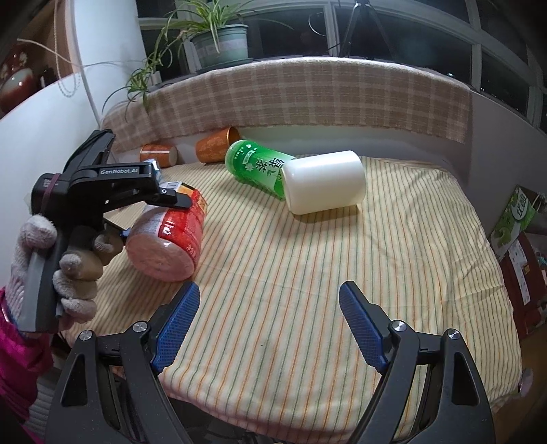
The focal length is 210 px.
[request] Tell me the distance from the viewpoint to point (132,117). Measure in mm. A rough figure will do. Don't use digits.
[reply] four hundred three millimetres
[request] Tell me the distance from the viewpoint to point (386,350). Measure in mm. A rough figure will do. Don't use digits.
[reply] sixty millimetres
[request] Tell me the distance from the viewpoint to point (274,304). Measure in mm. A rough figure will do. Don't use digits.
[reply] one hundred ninety-five millimetres
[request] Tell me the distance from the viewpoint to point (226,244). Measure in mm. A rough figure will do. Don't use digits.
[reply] two hundred fifty-nine millimetres
